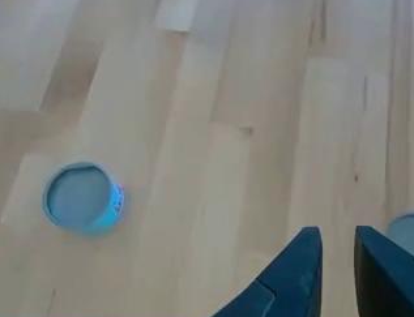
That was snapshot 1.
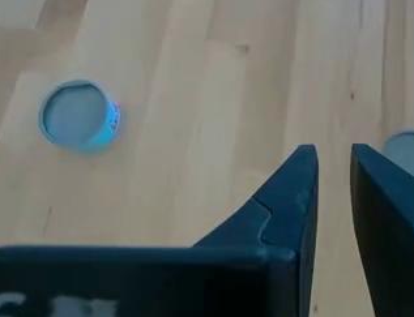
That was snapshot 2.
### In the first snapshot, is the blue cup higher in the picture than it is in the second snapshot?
no

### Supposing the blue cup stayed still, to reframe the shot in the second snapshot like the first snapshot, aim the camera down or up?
up

